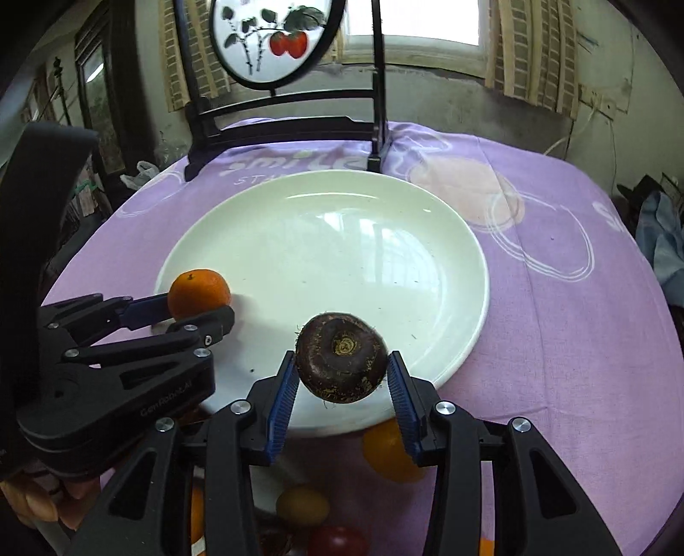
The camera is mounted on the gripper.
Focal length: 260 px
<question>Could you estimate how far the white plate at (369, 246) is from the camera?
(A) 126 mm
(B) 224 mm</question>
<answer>(B)</answer>
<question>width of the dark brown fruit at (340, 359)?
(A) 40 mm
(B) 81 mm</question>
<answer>(A)</answer>
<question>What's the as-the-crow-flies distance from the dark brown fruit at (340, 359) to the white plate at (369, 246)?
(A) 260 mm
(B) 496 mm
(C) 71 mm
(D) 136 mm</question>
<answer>(D)</answer>
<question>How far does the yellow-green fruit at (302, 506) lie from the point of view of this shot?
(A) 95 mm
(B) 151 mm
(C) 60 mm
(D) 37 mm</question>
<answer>(A)</answer>
